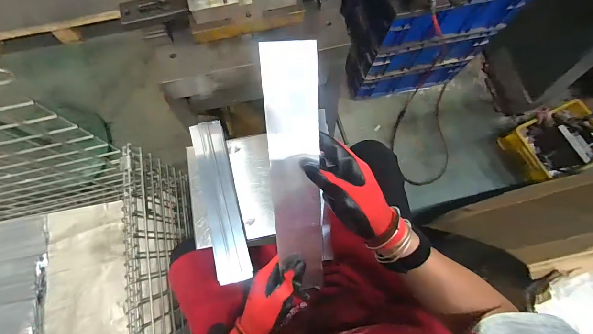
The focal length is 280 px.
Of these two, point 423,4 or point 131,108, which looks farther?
point 131,108

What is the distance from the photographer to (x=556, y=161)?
1.058 metres

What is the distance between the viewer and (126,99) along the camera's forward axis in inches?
46.91

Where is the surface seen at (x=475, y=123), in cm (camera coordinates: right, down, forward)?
(74.1, -17.9, 117.6)

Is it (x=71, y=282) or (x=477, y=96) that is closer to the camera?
(x=71, y=282)

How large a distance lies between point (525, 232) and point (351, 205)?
2.047ft

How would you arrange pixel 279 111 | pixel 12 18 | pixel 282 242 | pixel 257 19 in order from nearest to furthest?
pixel 279 111, pixel 282 242, pixel 257 19, pixel 12 18

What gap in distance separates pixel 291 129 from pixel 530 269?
1.576 ft

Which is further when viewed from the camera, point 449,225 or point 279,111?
point 449,225

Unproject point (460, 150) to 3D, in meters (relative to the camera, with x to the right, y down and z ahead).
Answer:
(0.687, -0.067, 1.189)

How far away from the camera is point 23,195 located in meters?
0.805

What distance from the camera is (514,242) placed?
2.318ft

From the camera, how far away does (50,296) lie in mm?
889

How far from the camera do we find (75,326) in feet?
2.891

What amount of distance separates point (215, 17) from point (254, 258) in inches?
17.67

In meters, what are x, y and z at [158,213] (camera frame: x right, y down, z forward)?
(-0.384, 0.129, 0.788)

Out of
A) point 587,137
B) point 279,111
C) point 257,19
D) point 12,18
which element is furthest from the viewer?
point 12,18

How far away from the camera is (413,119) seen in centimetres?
120.1

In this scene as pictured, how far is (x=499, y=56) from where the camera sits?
1253mm

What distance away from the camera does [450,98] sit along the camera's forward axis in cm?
120.3

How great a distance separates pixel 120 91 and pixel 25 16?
505 mm

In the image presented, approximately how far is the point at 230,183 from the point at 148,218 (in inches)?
11.46

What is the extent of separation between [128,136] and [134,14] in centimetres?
82.8
